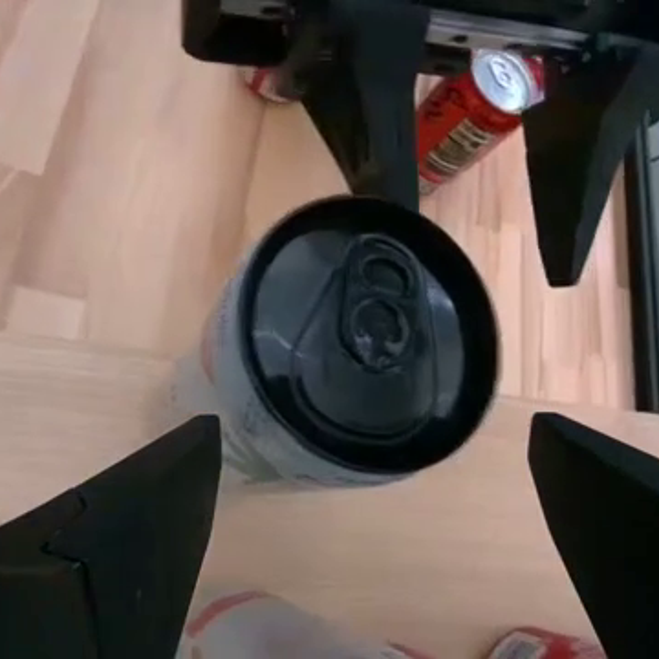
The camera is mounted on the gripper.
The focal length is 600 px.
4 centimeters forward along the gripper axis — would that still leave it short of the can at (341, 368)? No.
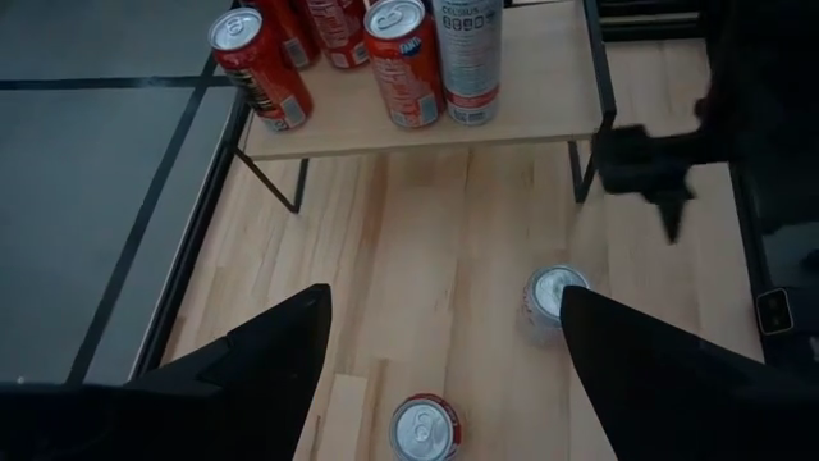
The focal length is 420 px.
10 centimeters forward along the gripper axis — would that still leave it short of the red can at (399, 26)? Yes.
